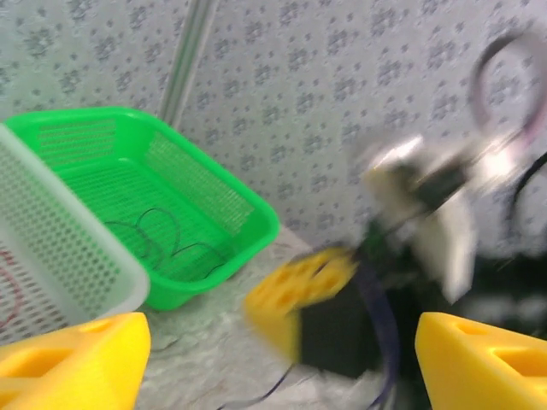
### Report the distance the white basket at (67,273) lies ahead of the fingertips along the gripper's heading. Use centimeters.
24.3 cm.

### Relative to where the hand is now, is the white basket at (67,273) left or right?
Left.

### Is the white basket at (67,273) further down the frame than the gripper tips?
No.

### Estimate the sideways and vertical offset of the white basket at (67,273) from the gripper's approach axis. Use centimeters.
Left 24.9 cm, then down 16.6 cm.

